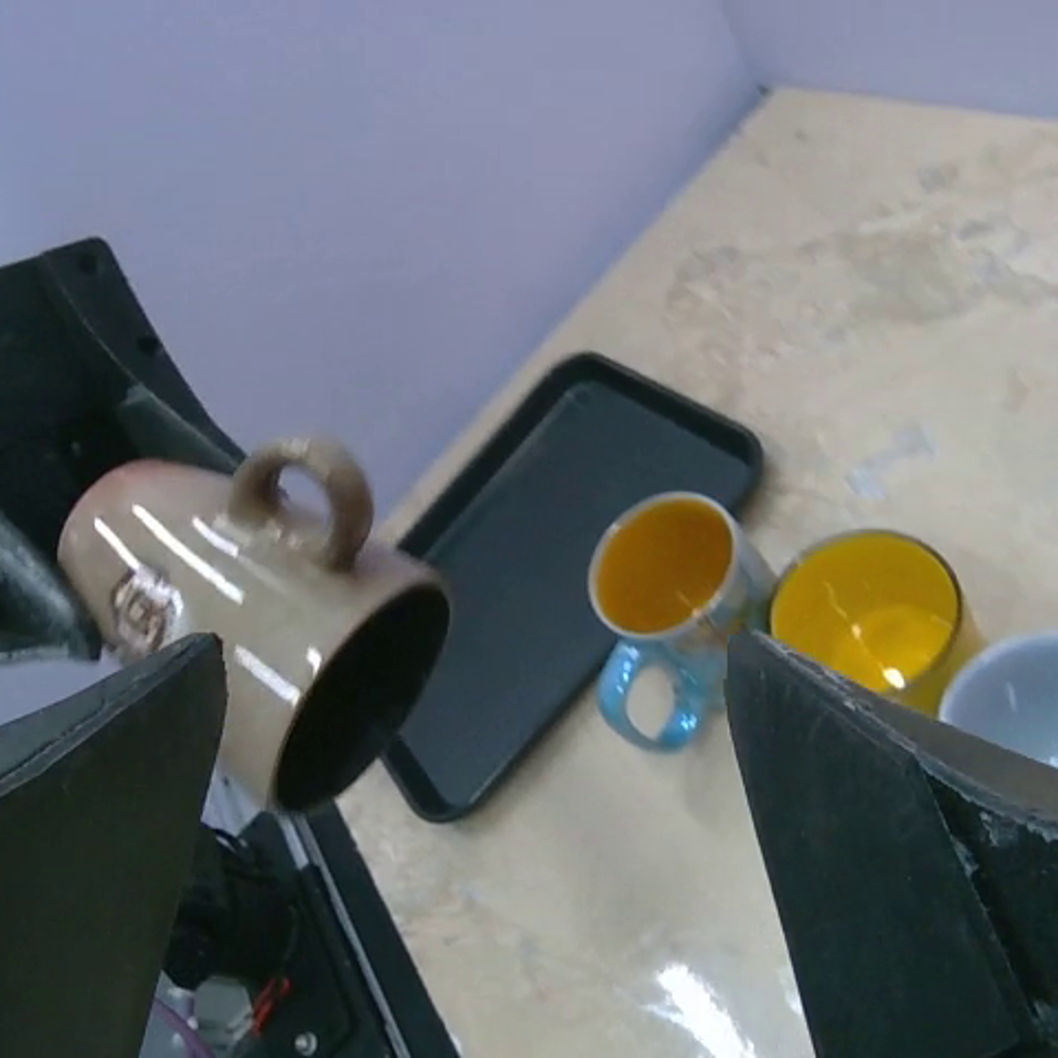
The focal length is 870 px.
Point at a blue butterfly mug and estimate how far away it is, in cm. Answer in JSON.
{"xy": [679, 578], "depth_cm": 49.8}
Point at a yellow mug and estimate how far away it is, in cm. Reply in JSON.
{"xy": [871, 605], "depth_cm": 45.8}
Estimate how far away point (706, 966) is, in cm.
45.2
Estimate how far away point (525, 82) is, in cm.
70.1
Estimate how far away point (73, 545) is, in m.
0.209
